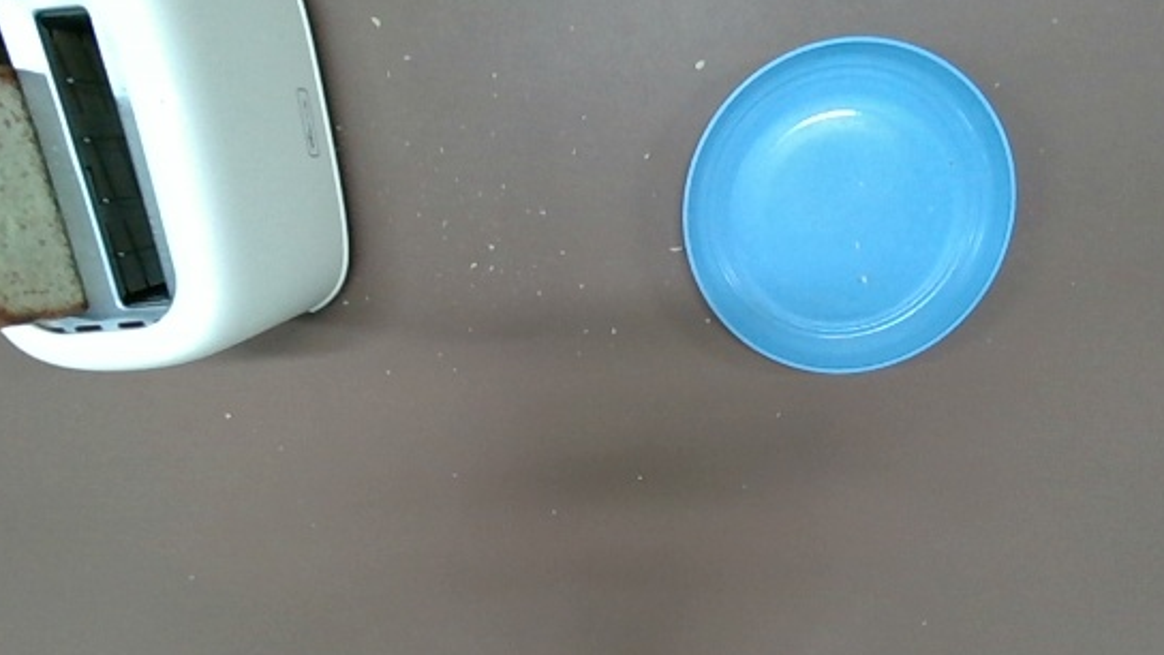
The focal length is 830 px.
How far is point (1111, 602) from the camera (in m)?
0.61
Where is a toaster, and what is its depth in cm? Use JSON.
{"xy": [148, 18], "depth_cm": 35.2}
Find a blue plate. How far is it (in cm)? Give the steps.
Position in the image: (850, 200)
Edges: (850, 39), (850, 371)
Span in the image = 371 - 39 = 332 px
Actual span ~ 19.7 cm
Depth = focal length * actual span / span in the image = 830 * 19.7 / 332 = 49.2 cm
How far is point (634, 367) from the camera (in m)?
0.56
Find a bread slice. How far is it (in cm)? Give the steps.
Position in the image: (13, 257)
Edges: (21, 93), (21, 322)
Span in the image = 322 - 93 = 229 px
Actual span ~ 10.3 cm
Depth = focal length * actual span / span in the image = 830 * 10.3 / 229 = 37.3 cm
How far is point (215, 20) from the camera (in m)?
0.39
